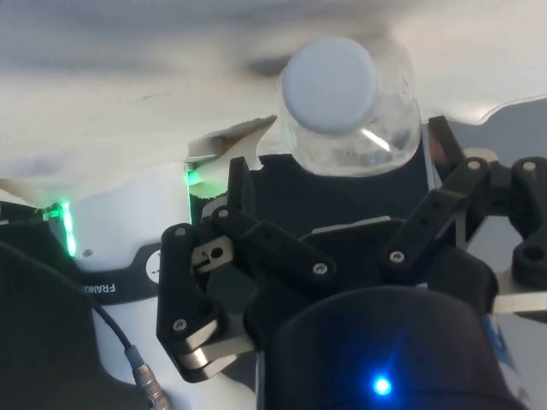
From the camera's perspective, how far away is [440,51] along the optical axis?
0.295 meters

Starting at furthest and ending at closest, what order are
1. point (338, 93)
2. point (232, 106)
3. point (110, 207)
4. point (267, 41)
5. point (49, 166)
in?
point (110, 207) → point (49, 166) → point (232, 106) → point (267, 41) → point (338, 93)

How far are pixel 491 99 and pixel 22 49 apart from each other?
550 mm

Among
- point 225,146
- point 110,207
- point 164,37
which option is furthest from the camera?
point 225,146

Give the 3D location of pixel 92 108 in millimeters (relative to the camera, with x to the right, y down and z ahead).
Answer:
(-106, -61, 304)

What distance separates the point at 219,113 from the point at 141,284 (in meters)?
0.240

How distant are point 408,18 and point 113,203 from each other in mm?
390

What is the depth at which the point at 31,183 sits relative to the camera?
1.671 ft

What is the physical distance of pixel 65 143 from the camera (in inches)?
16.68

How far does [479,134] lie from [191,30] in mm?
936

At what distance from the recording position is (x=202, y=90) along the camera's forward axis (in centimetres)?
29.6

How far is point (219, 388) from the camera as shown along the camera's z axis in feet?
2.018

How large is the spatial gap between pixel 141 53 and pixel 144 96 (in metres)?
0.083

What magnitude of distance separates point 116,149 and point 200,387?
0.291 meters

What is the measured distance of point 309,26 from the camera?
20.6 centimetres

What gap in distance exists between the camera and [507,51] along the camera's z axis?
0.327 metres

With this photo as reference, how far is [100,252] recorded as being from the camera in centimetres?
54.3

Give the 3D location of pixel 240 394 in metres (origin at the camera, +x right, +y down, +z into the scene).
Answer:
(-0.042, 0.220, 0.639)

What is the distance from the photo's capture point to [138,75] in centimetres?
24.1

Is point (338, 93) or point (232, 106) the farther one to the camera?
point (232, 106)

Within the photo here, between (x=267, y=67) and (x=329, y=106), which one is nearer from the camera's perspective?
(x=329, y=106)

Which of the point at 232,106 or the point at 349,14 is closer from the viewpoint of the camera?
the point at 349,14

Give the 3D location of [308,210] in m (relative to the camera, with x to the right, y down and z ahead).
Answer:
(0.061, -0.007, 0.964)
